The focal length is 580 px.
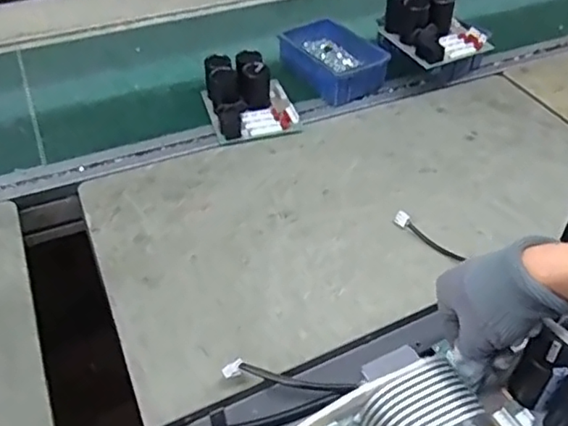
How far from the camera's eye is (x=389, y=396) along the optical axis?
1.286ft

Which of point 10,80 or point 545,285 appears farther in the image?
point 10,80

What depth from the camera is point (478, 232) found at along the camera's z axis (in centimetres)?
61.3

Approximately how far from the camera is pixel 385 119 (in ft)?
2.479

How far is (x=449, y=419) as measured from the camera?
38.2 cm

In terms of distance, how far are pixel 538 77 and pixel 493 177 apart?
0.875 feet

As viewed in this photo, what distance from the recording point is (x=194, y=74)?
0.825m

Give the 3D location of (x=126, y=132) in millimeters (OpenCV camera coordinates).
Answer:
(-203, -103, 754)

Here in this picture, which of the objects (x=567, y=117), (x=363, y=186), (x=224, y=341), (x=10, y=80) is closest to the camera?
(x=224, y=341)

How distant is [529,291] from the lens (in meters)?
0.362

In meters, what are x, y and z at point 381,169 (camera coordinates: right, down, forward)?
(0.115, -0.052, 0.690)

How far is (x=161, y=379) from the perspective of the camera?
491mm

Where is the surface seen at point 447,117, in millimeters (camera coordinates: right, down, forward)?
(213, -125, 762)

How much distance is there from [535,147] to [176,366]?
50.4 centimetres

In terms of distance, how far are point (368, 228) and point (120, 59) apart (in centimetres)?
48.5

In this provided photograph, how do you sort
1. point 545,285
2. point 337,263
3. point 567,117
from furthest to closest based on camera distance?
1. point 567,117
2. point 337,263
3. point 545,285

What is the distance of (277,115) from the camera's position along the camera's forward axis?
0.749m

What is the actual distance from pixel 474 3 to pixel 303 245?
69.5 cm

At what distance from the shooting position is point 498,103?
78.9cm

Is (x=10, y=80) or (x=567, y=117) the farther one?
(x=10, y=80)

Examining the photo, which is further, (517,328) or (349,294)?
(349,294)

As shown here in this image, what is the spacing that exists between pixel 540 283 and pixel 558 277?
0.037ft

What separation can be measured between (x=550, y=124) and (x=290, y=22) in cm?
41.2
